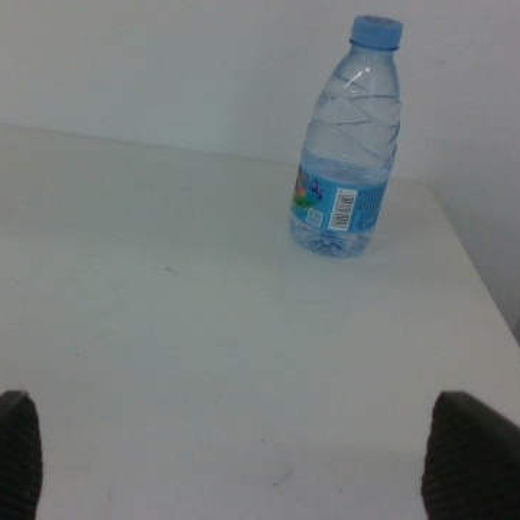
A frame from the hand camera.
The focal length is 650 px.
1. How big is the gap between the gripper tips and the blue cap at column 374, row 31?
0.366 meters
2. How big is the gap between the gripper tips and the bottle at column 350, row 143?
0.359 meters
